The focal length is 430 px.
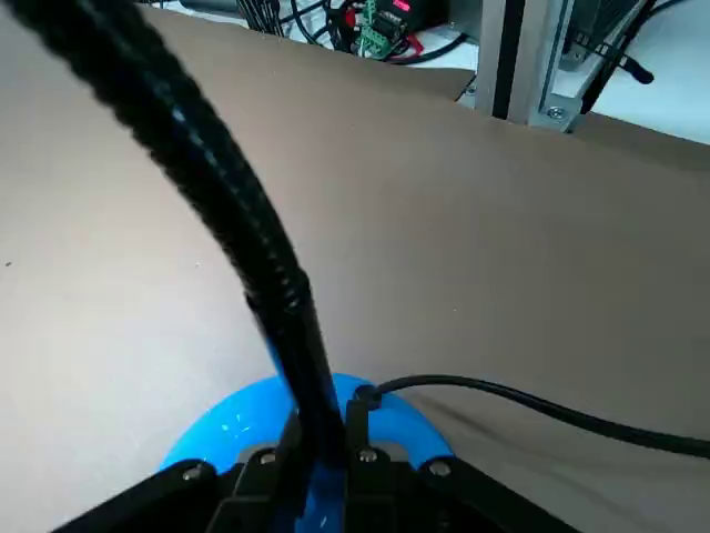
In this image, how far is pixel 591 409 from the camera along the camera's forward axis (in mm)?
183

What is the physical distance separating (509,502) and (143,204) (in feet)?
0.97

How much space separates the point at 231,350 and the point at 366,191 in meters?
0.13

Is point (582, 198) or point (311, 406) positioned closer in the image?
point (311, 406)

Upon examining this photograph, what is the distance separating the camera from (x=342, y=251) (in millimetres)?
251

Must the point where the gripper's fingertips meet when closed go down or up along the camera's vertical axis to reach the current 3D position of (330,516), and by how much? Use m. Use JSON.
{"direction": "down", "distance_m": 0.031}

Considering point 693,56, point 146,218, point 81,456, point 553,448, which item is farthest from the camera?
point 693,56

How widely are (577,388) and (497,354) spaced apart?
36 mm

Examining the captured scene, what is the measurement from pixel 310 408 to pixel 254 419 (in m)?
0.10

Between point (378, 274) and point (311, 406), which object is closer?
point (311, 406)

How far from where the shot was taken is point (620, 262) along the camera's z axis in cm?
21.9

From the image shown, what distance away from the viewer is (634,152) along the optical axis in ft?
0.84

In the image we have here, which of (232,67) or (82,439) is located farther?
(232,67)

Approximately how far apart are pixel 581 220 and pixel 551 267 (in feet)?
0.12

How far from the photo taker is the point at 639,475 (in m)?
0.17

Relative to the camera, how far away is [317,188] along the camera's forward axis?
0.28 meters

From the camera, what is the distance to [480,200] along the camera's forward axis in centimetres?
25.6

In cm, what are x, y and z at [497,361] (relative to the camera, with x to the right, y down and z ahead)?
(6.6, 4.4, 20.1)

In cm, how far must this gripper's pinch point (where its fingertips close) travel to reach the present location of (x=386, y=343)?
6.6

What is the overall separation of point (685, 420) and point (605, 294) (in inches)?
2.44

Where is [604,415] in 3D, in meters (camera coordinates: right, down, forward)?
(0.105, 0.062, 0.181)

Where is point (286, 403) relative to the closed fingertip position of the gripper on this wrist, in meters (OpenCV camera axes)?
(-0.022, 0.004, 0.032)

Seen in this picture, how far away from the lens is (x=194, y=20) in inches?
18.00

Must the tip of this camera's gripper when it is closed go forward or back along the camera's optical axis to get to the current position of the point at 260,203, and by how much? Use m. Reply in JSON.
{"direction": "back", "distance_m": 0.096}

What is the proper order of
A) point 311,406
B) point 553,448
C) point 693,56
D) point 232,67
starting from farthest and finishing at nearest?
point 232,67, point 693,56, point 553,448, point 311,406

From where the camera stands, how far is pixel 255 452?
4.32 inches

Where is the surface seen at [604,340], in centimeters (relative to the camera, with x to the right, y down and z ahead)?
(11.5, 3.3, 19.8)
